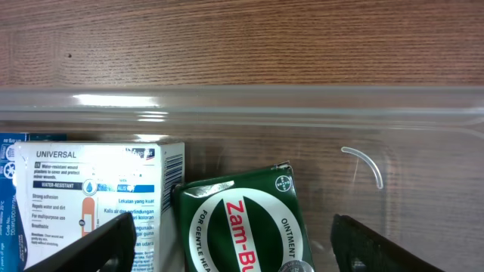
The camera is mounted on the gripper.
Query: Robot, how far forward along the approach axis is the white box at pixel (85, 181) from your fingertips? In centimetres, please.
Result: 2.3 centimetres
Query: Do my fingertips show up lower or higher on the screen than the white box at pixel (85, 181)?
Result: lower
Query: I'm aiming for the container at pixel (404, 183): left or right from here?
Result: right
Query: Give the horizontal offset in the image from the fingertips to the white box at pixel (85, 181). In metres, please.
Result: left by 0.073 metres
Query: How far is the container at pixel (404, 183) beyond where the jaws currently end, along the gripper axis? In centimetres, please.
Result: 4.2 centimetres
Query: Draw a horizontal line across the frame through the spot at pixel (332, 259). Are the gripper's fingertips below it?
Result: no
